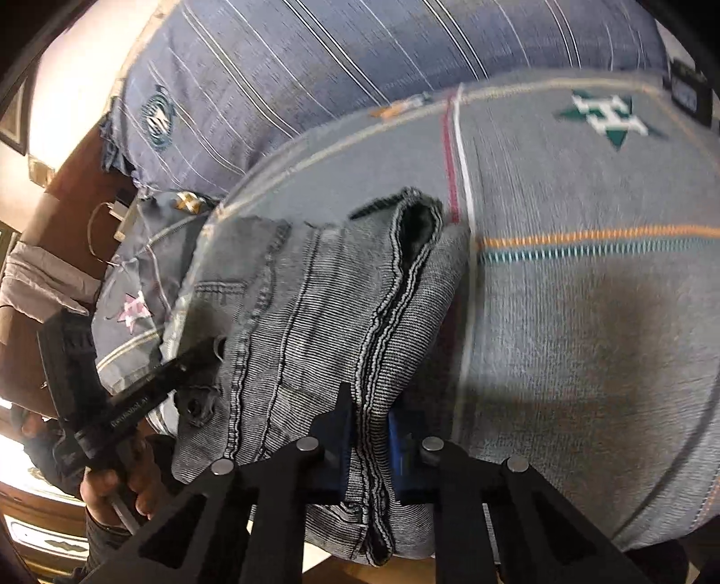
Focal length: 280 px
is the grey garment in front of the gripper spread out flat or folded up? folded up
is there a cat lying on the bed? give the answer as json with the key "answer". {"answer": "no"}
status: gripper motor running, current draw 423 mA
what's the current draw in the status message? 423 mA
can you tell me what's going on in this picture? a black gripper is reaching toward a folded piece of grey striped clothing on a bed with a grey patterned cover, while a hand holds another black device at the left.
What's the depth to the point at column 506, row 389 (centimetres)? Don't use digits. Ten centimetres
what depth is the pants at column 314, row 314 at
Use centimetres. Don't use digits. Fourteen centimetres
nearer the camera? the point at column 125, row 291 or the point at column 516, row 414 The point at column 516, row 414
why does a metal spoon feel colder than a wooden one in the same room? metal conducts heat away from your hand faster than wood does.
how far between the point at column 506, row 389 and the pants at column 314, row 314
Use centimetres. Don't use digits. Ten centimetres
